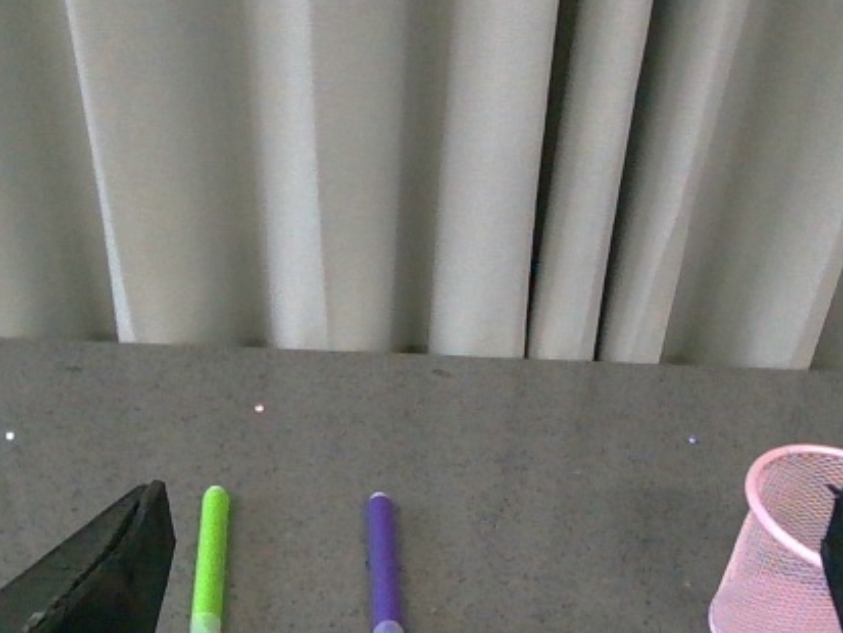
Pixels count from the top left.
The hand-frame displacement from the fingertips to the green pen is 12 centimeters to the left, 26 centimeters down and 27 centimeters forward.
